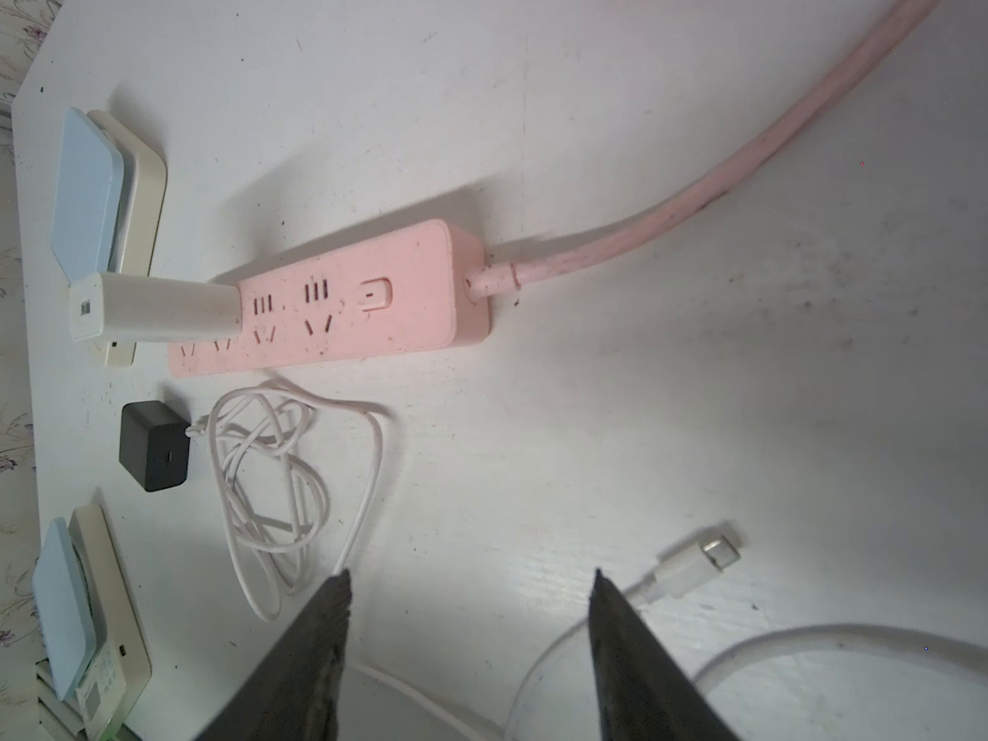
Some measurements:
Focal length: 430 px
Question: Does the black charger block measure less than 130 millimeters from side to side? Yes or no?
Answer: yes

Question: From this vantage point, how far off is the black charger block in mm?
Answer: 304 millimeters

